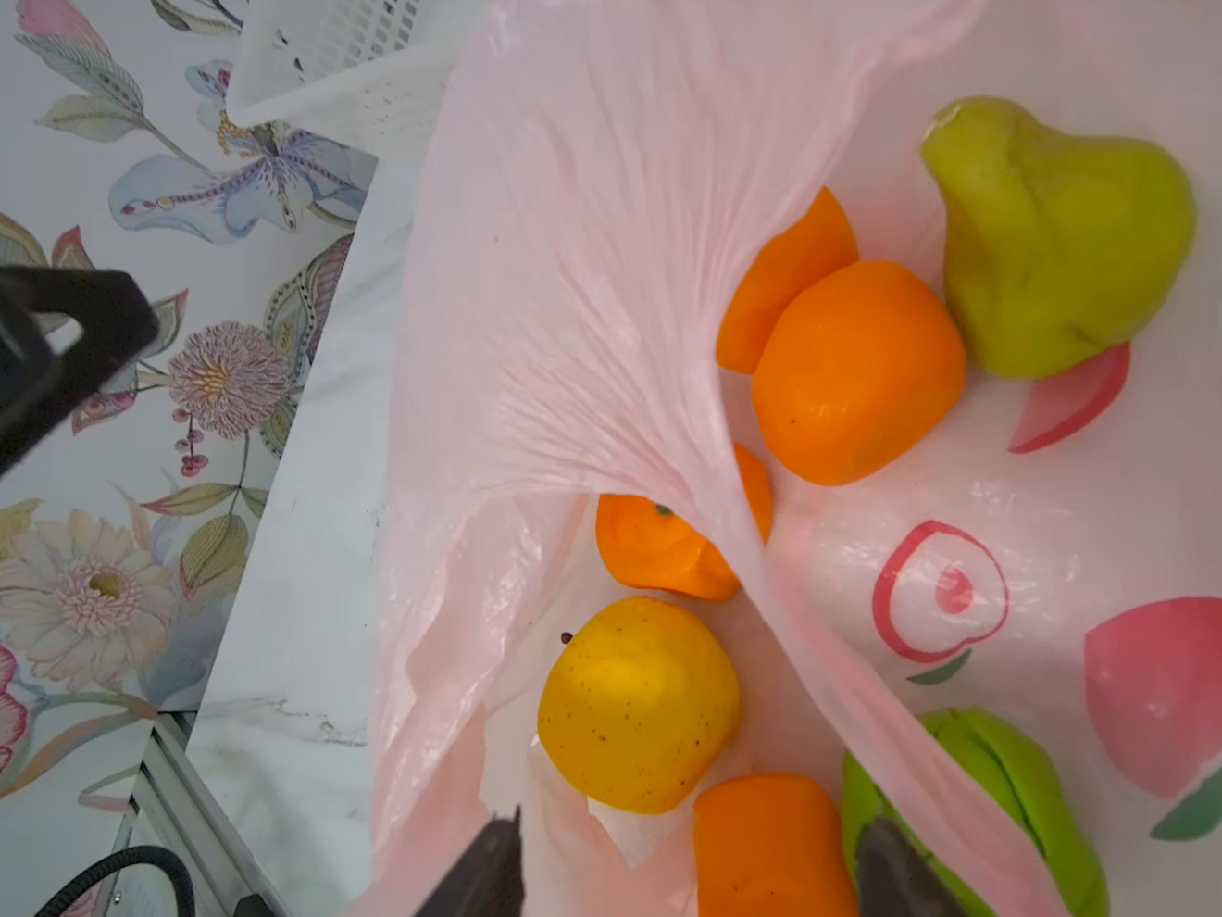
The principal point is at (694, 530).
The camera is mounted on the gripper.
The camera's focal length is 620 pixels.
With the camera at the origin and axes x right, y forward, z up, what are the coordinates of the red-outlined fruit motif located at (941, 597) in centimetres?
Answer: [9.6, 23.1, -3.1]
